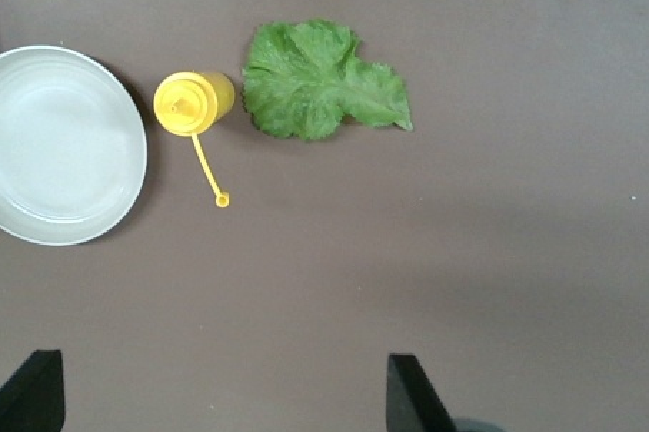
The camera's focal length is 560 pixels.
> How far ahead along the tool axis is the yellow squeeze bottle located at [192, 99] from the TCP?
23.7cm
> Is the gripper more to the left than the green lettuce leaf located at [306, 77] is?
Yes
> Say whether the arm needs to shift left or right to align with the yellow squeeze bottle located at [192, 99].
Left
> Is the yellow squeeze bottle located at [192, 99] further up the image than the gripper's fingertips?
Yes
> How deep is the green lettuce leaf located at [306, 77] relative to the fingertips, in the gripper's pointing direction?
36.8cm
